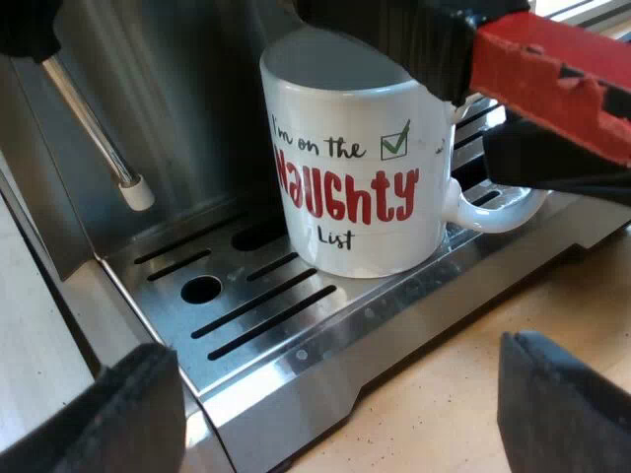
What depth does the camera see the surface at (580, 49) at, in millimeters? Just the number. 129
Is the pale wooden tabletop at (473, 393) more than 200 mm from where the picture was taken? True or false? true
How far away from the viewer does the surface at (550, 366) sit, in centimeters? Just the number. 9.8
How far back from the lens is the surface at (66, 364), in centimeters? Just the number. 26.6
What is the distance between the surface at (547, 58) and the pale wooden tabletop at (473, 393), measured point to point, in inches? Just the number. 8.0
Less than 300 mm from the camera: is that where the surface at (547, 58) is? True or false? true
